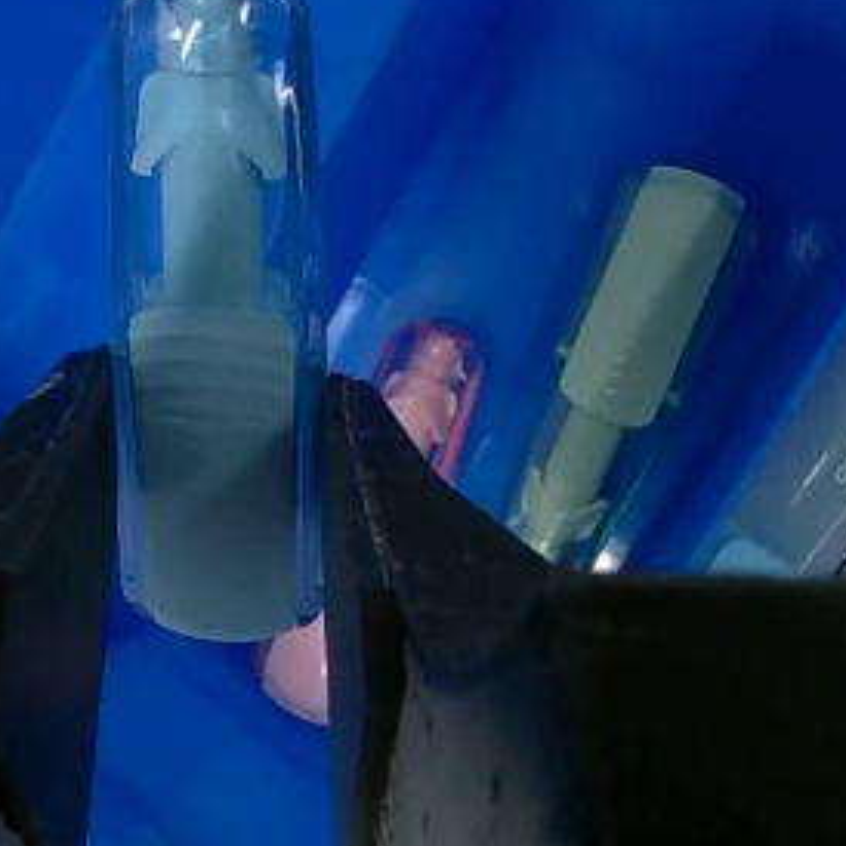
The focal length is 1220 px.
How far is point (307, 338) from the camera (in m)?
0.143
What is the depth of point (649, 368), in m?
0.224
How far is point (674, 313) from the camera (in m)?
0.222
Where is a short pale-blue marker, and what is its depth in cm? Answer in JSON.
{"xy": [214, 208], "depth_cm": 13.5}
